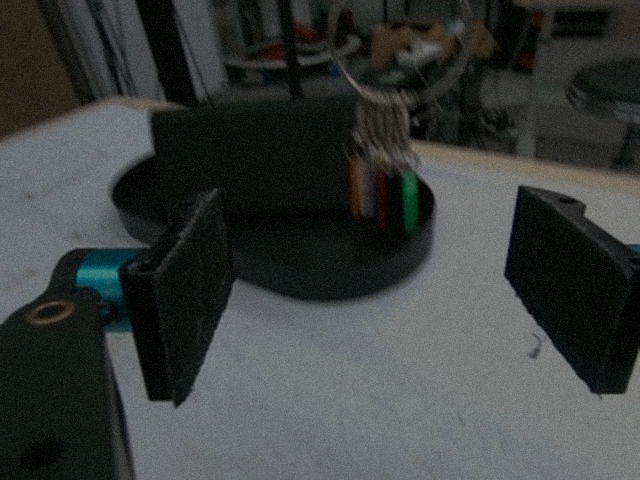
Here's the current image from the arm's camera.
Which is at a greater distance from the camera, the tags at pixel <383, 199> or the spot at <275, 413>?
the tags at pixel <383, 199>

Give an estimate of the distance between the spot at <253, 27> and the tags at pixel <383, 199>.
2992 millimetres

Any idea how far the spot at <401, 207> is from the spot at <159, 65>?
1345 millimetres

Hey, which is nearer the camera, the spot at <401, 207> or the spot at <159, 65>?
the spot at <401, 207>

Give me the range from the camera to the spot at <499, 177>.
401 millimetres

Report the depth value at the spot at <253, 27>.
2924 millimetres

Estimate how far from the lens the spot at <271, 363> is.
253 millimetres

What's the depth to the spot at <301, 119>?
353 millimetres

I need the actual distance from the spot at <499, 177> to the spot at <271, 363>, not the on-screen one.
279 millimetres

